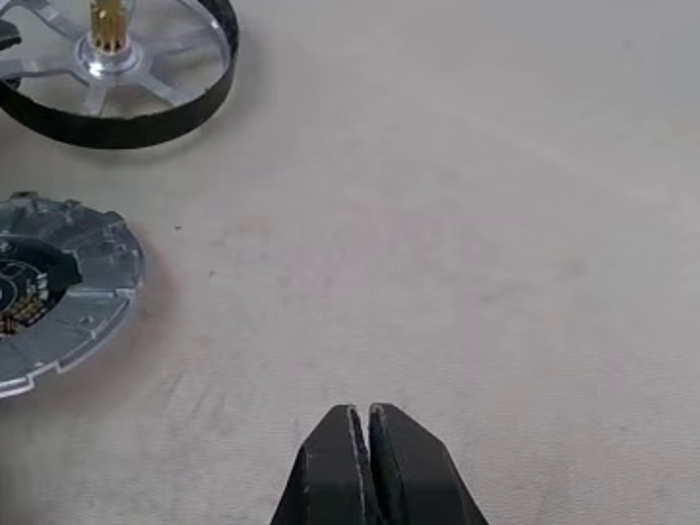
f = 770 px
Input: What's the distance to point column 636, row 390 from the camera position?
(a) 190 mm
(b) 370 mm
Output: (a) 190 mm
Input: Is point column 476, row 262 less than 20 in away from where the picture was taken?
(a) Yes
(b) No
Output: (a) Yes
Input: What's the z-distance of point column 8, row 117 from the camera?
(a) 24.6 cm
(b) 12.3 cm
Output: (a) 24.6 cm
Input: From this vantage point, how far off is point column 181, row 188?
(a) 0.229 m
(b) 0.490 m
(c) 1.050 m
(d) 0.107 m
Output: (a) 0.229 m
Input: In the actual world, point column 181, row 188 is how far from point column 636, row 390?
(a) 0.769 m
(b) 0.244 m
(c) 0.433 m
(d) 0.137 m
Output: (d) 0.137 m
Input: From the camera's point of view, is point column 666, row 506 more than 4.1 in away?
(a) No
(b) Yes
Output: (b) Yes
